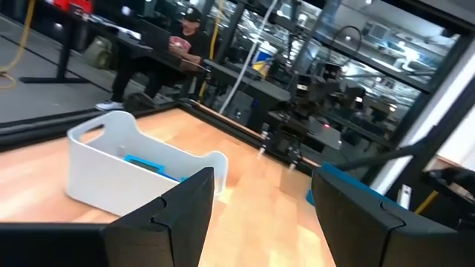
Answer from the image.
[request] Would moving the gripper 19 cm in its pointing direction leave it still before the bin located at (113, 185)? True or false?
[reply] False
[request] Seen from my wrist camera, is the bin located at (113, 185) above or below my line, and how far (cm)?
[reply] Down: 9.4 cm
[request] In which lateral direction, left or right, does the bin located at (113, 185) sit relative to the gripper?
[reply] Left
